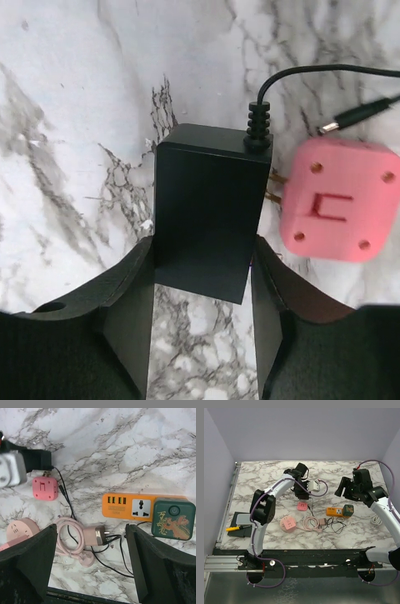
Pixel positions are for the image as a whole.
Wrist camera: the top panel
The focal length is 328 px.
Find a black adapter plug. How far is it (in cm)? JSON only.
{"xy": [206, 205], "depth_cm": 13.4}
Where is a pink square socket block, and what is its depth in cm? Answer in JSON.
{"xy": [342, 201], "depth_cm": 16.8}
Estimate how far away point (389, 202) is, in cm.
16.6
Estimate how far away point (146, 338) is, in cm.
12.0
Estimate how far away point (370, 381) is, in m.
0.04
